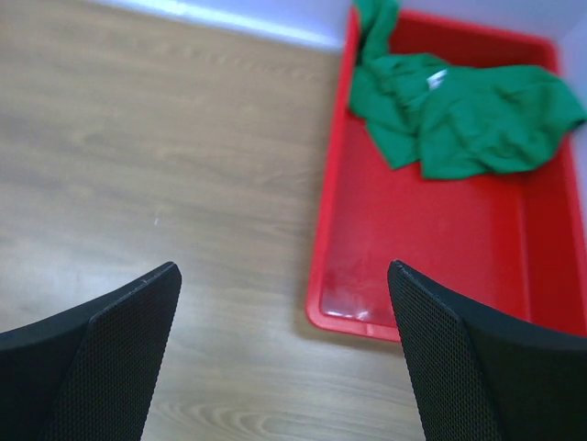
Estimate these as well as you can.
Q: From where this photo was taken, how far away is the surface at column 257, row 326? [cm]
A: 39.8 cm
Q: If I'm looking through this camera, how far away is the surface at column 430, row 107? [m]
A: 0.468 m
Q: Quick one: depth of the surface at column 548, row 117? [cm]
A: 43.6 cm
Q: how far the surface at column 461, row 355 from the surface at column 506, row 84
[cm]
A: 54.2 cm
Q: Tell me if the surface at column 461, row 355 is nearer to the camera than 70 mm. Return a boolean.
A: False
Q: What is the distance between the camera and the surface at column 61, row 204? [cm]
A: 42.7 cm
